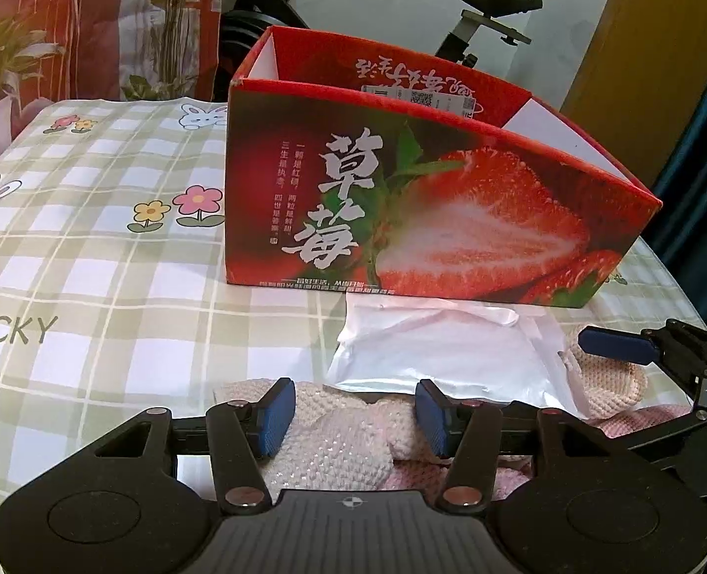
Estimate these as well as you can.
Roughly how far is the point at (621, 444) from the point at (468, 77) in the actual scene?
Roughly 39.3 centimetres.
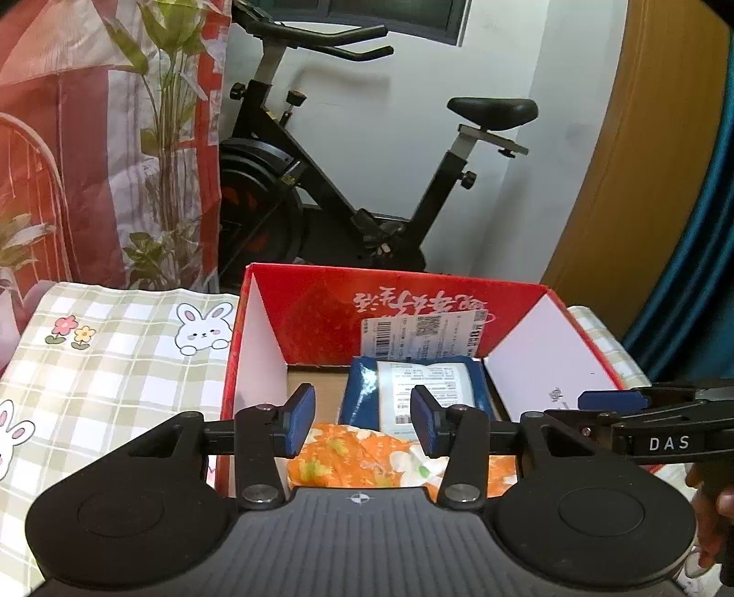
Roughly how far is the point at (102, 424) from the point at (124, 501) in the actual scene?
Roughly 29.3 centimetres.
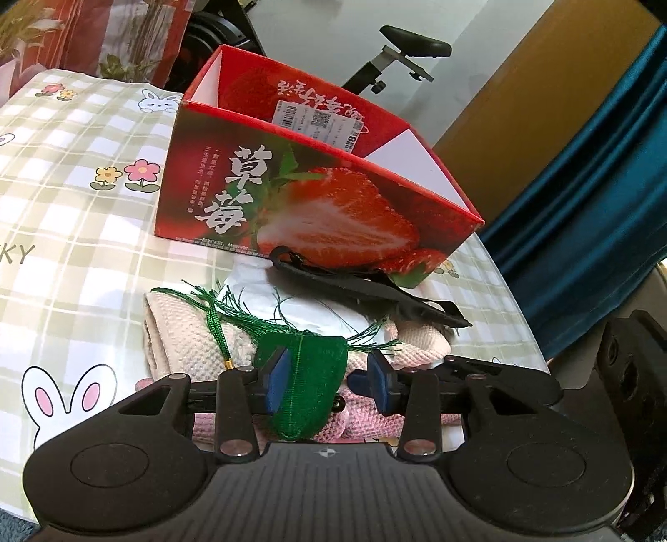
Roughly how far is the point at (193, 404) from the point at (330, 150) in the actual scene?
Roughly 18.9 centimetres.
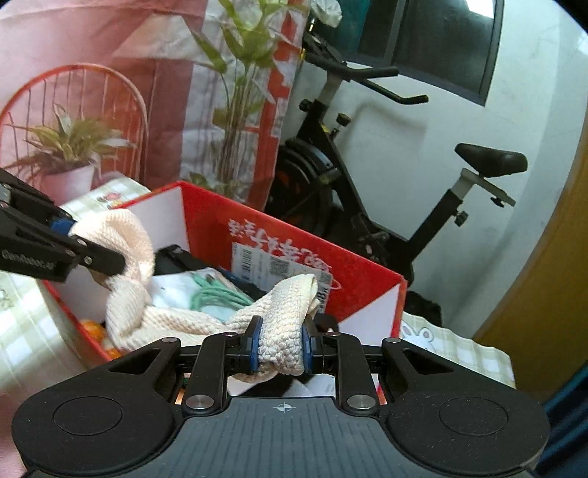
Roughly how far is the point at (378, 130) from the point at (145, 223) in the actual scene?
Roughly 109.6 centimetres.
